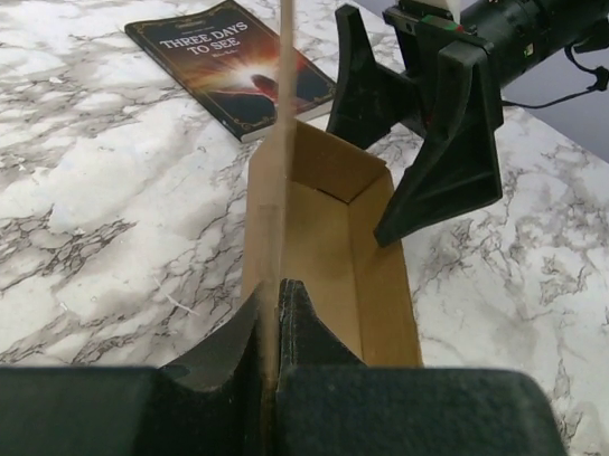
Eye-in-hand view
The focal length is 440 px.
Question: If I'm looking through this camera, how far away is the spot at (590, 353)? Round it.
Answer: 35 centimeters

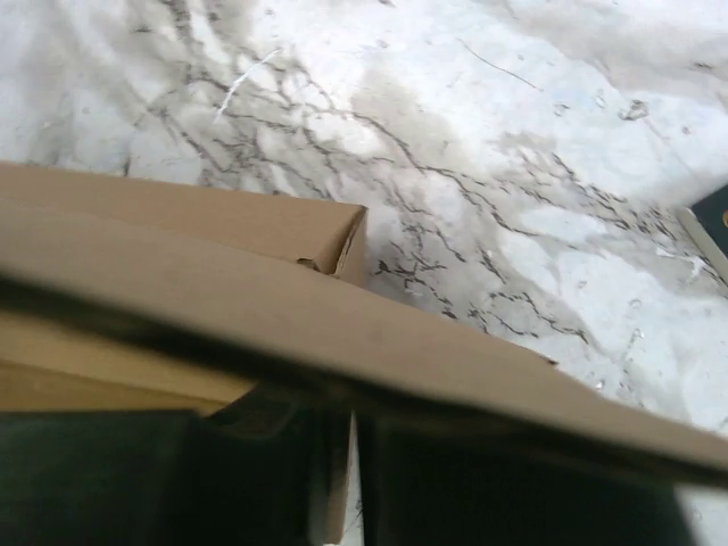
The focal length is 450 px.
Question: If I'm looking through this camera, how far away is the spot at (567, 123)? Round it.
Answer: 16 centimeters

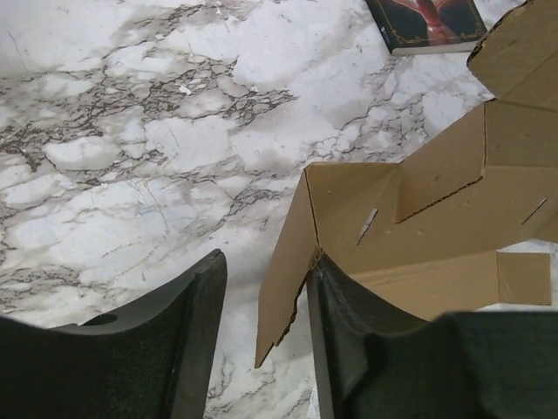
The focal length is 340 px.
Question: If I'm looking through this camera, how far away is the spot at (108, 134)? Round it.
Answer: 22 centimeters

